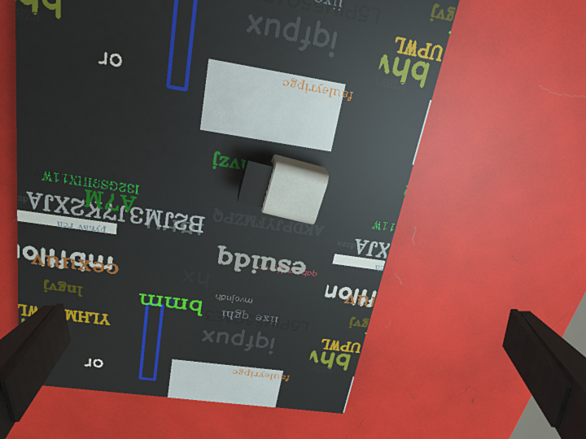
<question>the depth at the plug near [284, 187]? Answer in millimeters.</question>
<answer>199 millimeters.</answer>
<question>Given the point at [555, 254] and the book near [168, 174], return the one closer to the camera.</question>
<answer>The book near [168, 174].</answer>
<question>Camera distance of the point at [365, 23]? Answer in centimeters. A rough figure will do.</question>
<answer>20 centimeters.</answer>
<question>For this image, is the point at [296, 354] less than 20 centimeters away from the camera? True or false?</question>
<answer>False.</answer>
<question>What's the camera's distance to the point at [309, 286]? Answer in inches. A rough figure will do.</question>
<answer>9 inches.</answer>
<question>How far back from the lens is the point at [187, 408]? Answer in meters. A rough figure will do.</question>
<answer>0.27 meters.</answer>
